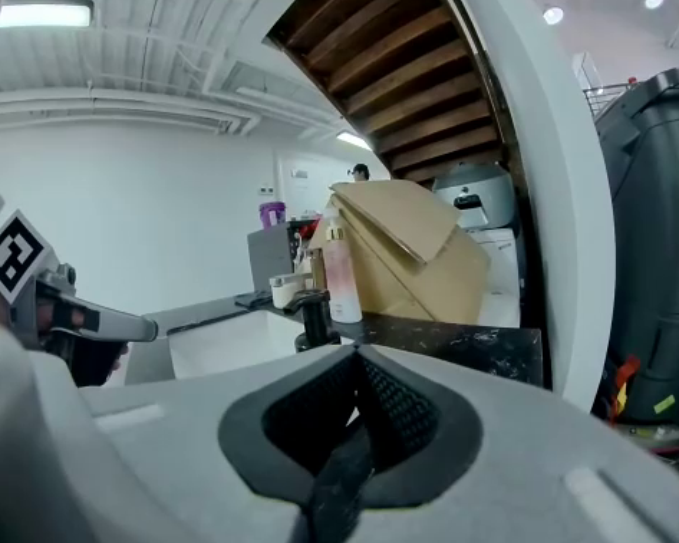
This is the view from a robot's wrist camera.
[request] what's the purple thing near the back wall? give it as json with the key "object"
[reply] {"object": "bucket"}
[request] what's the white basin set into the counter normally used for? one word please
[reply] washing
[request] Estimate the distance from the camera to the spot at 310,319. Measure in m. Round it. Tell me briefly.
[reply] Its depth is about 0.2 m.
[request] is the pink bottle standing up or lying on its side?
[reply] standing upright
